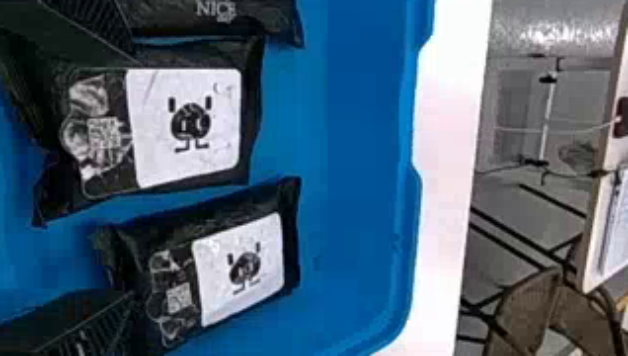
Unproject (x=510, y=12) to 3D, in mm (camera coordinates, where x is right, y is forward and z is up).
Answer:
(828, 1848, 701)

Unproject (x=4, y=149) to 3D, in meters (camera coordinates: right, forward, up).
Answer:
(-0.138, 0.181, 0.013)

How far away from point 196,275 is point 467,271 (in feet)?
6.548

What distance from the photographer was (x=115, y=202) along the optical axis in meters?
0.223

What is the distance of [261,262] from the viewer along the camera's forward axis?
10.70 inches

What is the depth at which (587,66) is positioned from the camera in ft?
3.125

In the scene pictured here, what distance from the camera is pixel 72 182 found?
17.9cm

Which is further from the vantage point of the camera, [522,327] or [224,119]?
[522,327]

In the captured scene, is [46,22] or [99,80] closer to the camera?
[46,22]

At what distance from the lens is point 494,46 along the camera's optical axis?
183.4 centimetres

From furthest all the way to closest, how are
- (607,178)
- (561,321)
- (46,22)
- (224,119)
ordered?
1. (561,321)
2. (607,178)
3. (224,119)
4. (46,22)

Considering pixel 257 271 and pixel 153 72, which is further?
pixel 257 271

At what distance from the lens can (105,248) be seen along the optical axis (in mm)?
206

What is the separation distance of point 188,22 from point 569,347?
3784mm

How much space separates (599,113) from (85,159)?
3.083 meters

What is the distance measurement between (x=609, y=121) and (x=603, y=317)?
1.377 m

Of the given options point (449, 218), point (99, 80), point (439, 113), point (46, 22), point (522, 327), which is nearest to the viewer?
point (46, 22)

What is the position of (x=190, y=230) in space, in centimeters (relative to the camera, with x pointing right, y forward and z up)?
(-6.9, 23.4, -2.9)

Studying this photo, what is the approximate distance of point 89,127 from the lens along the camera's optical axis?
0.178 meters

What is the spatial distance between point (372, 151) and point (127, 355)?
0.193 meters

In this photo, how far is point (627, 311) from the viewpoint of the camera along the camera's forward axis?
3.937 metres

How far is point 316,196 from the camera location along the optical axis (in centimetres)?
32.8

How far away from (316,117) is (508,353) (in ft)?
4.992
